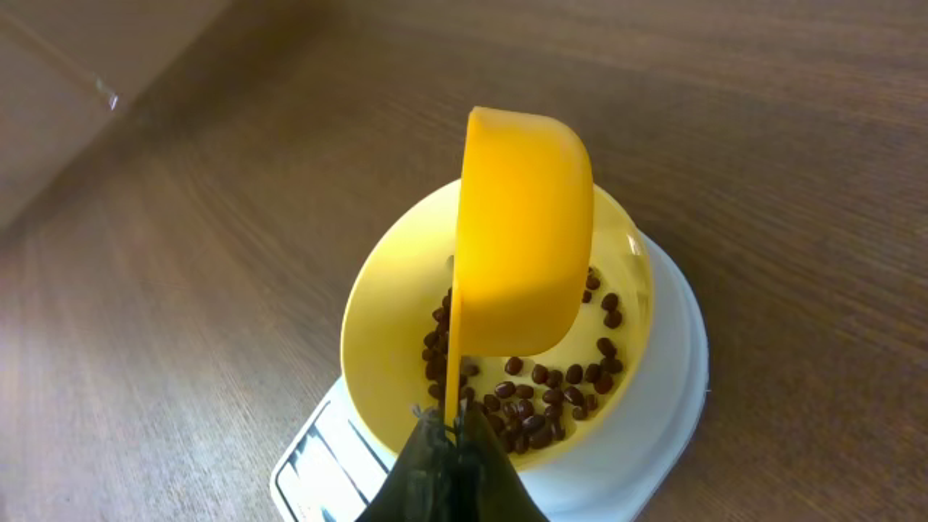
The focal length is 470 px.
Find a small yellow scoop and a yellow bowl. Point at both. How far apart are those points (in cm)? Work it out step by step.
Small yellow scoop: pixel (527, 176), depth ≈ 9.9 cm
Yellow bowl: pixel (403, 277), depth ≈ 21.3 cm
Offset in the image plane ≈ 4.7 cm
Depth offset = 21.3 - 9.9 = 11.4 cm
Distance = sqrt(offset in the image plane^2 + depth offset^2) = sqrt(4.7^2 + 11.4^2) = 12.3 cm
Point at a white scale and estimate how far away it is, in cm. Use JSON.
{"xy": [598, 486], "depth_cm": 16.9}
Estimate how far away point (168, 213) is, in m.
0.496
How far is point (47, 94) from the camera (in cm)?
67.0
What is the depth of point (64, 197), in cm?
66.4
